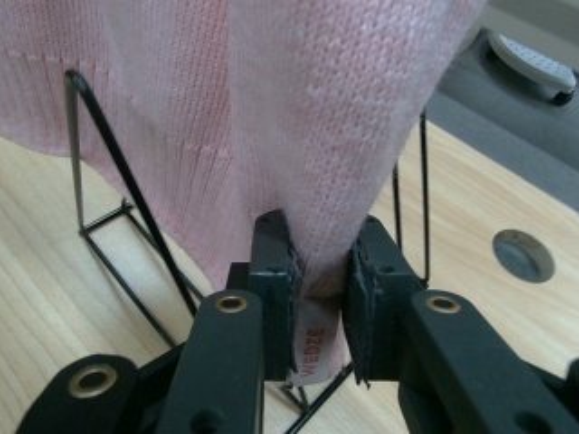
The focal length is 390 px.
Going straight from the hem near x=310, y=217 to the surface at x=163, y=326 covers nineteen centimetres.
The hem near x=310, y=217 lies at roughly nine centimetres from the camera.
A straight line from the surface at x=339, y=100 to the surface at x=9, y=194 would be thirty centimetres long.
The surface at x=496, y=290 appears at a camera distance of twenty-nine centimetres.
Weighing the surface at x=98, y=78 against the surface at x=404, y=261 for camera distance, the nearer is the surface at x=404, y=261.
